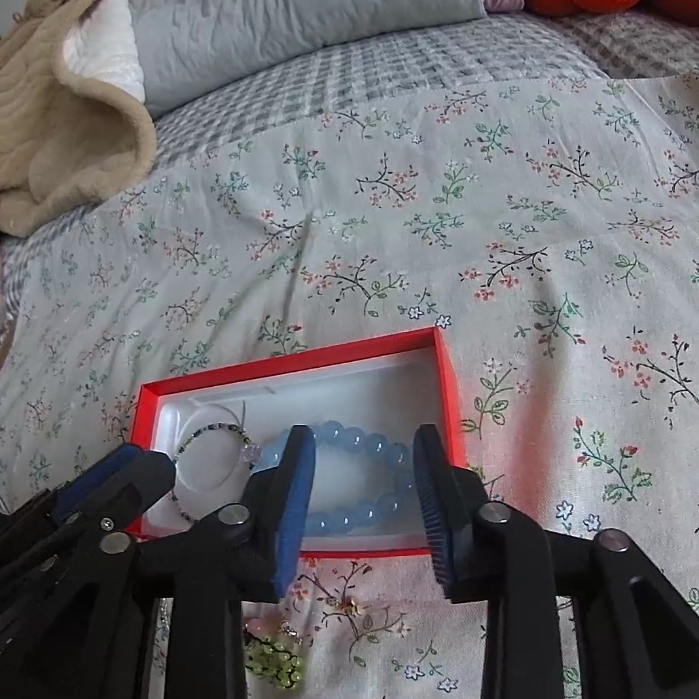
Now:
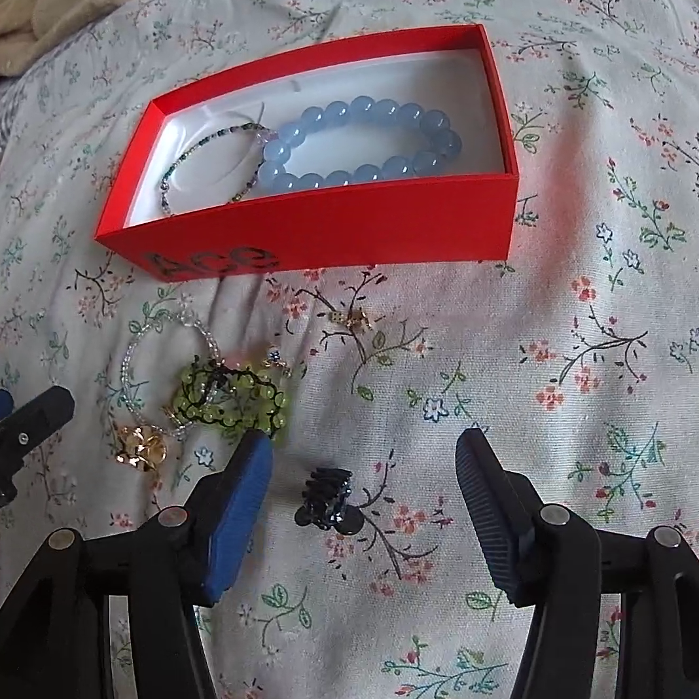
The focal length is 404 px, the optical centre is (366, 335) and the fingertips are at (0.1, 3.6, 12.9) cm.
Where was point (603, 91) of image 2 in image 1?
[575, 322]
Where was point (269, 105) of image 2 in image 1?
[250, 405]
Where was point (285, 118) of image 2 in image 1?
[265, 429]
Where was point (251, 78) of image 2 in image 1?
[228, 379]
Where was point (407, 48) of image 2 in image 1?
[367, 354]
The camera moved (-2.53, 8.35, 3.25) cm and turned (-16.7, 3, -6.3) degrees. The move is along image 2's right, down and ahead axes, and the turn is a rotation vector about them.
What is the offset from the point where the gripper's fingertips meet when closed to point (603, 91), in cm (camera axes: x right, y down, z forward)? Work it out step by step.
Match in image 1: (575, 322)
Lens distortion: too large to triangulate
Depth ≈ 16.7 cm
Right of the camera ≈ 13.4 cm
Down from the camera ≈ -13.7 cm
From the fingertips = (right, down, depth) - fingertips = (13.4, -13.7, 16.7) - (0.1, 3.6, 12.9) = (13.3, -17.3, 3.8) cm
Between the fingers? no
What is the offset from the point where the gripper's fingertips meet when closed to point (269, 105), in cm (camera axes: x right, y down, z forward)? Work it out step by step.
Match in image 1: (250, 405)
Lens distortion: too large to triangulate
Depth ≈ 17.3 cm
Right of the camera ≈ -4.8 cm
Down from the camera ≈ -11.5 cm
From the fingertips = (right, down, depth) - fingertips = (-4.8, -11.5, 17.3) - (0.1, 3.6, 12.9) = (-4.9, -15.1, 4.4) cm
Between the fingers? no
